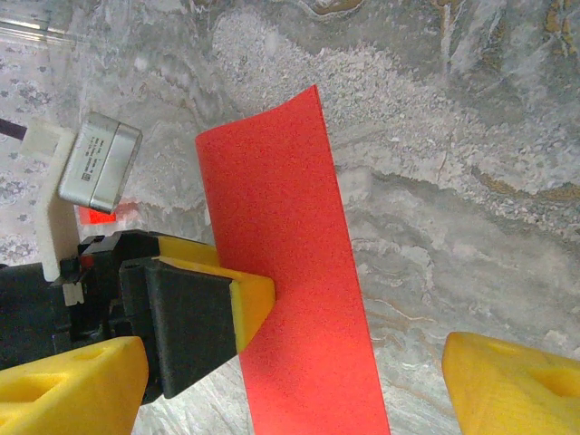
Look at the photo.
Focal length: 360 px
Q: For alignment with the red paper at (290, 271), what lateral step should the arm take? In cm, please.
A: left 0.1 cm
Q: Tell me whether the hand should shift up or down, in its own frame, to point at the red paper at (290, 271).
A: down
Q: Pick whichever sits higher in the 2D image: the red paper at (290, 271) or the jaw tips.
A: the red paper at (290, 271)
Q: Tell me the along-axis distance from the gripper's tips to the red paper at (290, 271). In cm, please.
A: 9.5 cm
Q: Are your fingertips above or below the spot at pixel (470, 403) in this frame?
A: above
